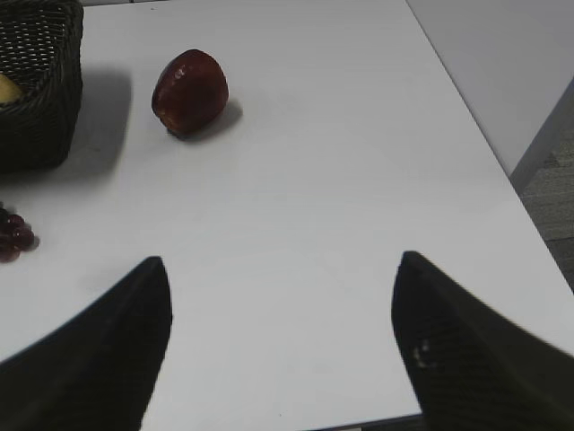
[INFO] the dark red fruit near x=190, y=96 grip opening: 8.3 cm
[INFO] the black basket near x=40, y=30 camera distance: 50.0 cm
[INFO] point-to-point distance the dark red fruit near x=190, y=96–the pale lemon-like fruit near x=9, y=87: 18.3 cm
